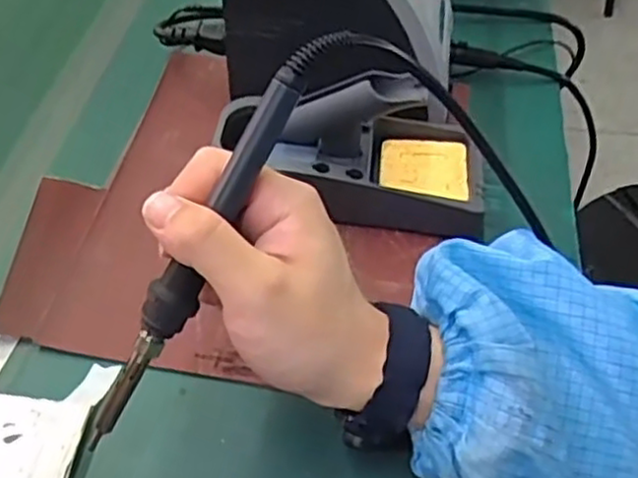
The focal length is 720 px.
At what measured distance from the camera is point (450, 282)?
31.0cm

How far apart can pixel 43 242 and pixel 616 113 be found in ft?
4.81

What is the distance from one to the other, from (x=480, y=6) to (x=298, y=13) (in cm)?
21.9

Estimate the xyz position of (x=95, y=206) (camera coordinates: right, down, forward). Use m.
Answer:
(-0.144, -0.021, 0.458)

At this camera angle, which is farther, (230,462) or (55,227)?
(55,227)

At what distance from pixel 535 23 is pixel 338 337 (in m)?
0.40

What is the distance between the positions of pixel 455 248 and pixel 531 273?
3.4cm

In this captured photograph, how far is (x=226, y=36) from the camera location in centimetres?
49.2

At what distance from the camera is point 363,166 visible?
0.44m

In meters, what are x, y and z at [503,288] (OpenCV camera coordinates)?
(0.080, 0.022, 0.319)

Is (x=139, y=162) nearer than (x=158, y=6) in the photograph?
Yes

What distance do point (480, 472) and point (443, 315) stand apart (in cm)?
6.5

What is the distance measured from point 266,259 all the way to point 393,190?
0.17 m

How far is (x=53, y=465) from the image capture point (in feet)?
1.11

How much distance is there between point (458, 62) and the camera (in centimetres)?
54.4

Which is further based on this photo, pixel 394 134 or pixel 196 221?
pixel 394 134

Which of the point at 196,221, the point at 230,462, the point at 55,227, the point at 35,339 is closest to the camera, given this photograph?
the point at 196,221

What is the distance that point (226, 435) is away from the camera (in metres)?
0.36

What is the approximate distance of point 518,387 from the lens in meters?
0.29

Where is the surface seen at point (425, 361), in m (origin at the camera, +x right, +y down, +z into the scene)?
(0.045, 0.052, 0.307)

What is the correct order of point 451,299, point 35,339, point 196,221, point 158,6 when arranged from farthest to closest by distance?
point 158,6 → point 35,339 → point 451,299 → point 196,221

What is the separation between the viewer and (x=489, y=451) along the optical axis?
288 mm

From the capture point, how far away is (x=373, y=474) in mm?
348
